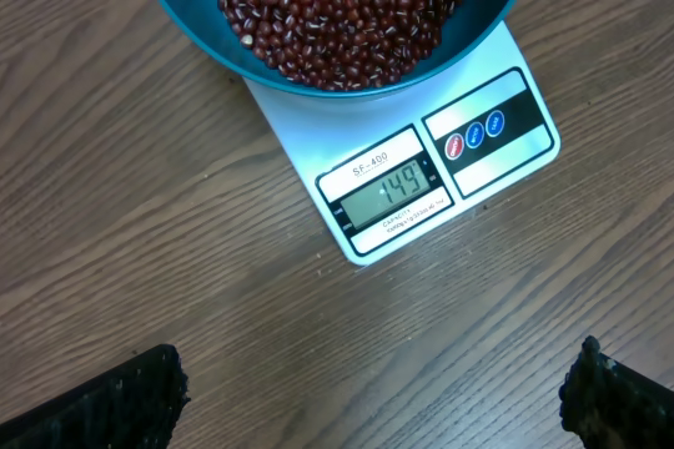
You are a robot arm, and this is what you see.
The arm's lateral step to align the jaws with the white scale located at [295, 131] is 0.051 meters left.
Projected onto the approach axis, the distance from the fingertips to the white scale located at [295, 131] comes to 0.165 meters.
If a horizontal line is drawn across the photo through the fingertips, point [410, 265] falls above it.
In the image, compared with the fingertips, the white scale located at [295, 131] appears higher.
